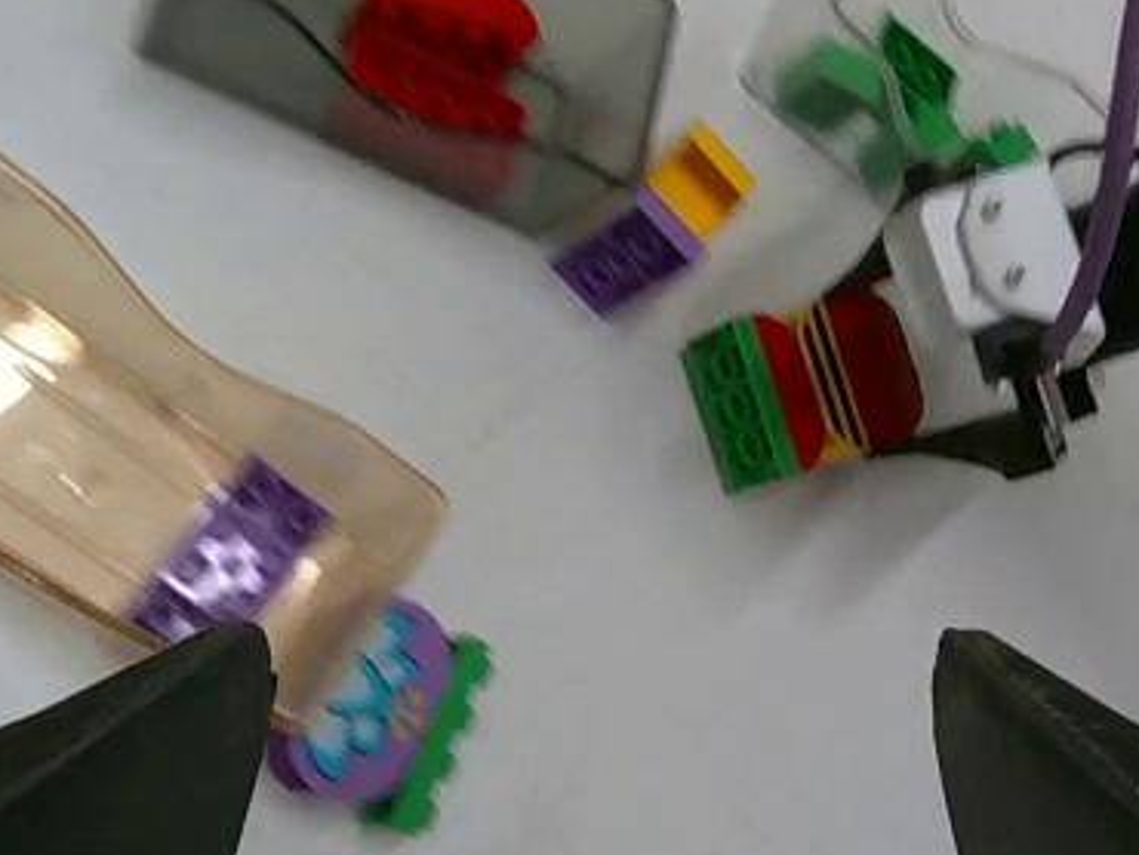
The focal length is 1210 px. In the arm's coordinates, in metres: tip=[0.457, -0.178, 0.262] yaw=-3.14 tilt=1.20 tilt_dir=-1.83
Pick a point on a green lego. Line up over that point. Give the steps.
Green lego: pixel (728, 367)
Going straight down, the gripper lands at: (152, 739)
Offset right in the picture ~ 0.186 m
Offset up in the picture ~ 0.144 m
Picture right, in the arm's axes = (cos(yaw), sin(yaw)) = (cos(-3.14), sin(-3.14)) = (-1.000, -0.002)
Picture up, in the arm's axes = (-sin(yaw), cos(yaw)) = (0.002, -1.000)
Move = offset right * picture right + offset up * picture up = 0.186 * (-1.000, -0.002) + 0.144 * (0.002, -1.000) = (-0.186, -0.144) m
Target = tip + move = (0.457, -0.178) + (-0.186, -0.144) = (0.271, -0.322) m
Length of the move = sqrt((-0.186)**2 + (-0.144)**2) = 0.235 m
Lined up before the move (within 0.02 m)? 0.235 >= 0.02, so no
